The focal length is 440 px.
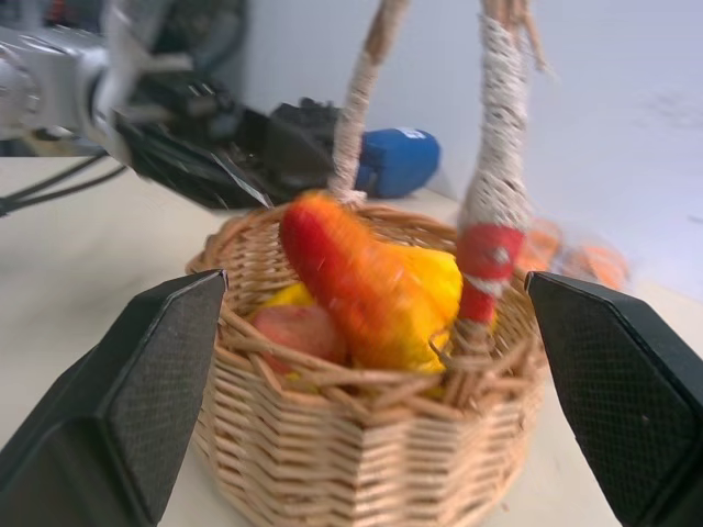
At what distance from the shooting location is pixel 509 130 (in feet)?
0.479

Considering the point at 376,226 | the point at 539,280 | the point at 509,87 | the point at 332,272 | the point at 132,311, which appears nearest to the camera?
the point at 132,311

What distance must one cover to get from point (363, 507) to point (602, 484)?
0.142m

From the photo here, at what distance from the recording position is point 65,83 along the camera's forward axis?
23.9 cm

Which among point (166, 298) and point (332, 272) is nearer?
point (166, 298)

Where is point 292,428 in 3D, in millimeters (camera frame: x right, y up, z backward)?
(-21, -63, -164)

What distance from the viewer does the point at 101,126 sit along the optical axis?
237 mm

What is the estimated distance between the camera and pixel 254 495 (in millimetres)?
193

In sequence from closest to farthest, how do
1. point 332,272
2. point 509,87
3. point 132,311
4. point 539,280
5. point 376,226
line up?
point 132,311 < point 539,280 < point 509,87 < point 332,272 < point 376,226

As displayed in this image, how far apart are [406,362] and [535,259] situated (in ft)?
1.048

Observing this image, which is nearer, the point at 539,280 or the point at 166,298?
the point at 166,298

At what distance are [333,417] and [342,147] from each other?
183 millimetres

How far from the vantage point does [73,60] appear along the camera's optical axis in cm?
23.5

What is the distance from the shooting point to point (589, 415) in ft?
0.247

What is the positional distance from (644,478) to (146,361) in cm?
7.4

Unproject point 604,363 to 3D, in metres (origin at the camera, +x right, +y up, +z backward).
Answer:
(0.042, -0.017, -0.072)

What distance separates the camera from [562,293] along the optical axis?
0.087m

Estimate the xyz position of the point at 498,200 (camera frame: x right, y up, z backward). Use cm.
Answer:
(5.1, 2.1, -15.0)

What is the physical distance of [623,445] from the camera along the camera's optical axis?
6.6cm

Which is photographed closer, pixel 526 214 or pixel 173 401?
pixel 173 401

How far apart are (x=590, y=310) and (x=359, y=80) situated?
0.222 meters

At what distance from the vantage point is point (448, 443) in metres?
0.176

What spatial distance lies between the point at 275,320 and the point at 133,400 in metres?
0.196
